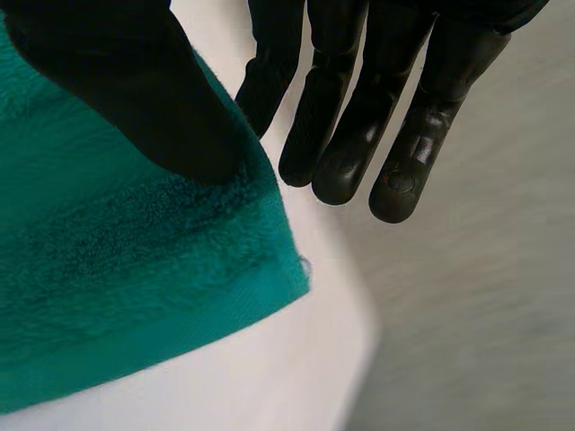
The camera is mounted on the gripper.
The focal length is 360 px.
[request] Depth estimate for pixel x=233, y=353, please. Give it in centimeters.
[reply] Its depth is about 34.7 cm.
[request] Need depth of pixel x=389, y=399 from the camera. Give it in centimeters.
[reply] Close to 72.3 cm.
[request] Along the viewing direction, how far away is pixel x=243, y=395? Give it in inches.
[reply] Looks like 13.4 in.
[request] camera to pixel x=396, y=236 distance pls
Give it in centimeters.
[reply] Maybe 64.2 cm.
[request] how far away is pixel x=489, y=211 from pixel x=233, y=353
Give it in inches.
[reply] The distance is about 18.2 in.
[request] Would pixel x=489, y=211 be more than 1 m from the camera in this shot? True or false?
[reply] false
